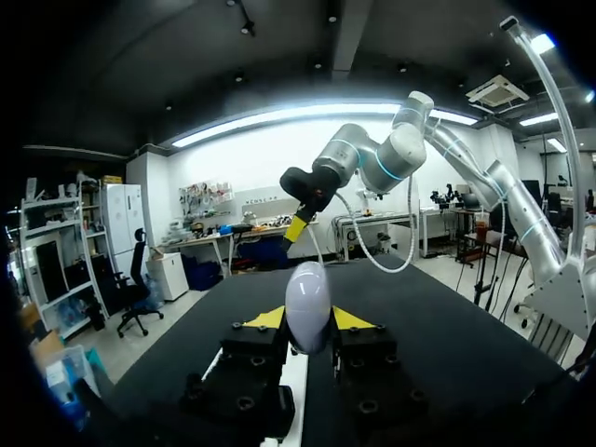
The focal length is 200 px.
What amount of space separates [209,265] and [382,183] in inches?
115.77

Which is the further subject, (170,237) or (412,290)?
(170,237)

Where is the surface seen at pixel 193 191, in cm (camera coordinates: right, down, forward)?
(-218.4, -79.5, 309.5)

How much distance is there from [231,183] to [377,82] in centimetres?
308.7

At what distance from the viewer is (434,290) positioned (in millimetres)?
407

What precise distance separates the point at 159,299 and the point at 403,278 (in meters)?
2.872

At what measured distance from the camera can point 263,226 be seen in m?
2.796

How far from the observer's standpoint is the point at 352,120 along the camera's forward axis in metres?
2.971

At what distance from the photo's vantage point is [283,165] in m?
3.068

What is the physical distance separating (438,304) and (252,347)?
0.420 m

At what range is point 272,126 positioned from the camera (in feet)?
9.883

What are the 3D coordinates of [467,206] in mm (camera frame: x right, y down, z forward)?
(2156, -390, 2064)

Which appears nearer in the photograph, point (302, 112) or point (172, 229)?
point (302, 112)

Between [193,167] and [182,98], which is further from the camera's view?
[193,167]

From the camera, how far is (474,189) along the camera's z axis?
18.64 inches

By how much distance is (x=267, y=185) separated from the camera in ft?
10.162

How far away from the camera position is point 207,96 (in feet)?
7.827
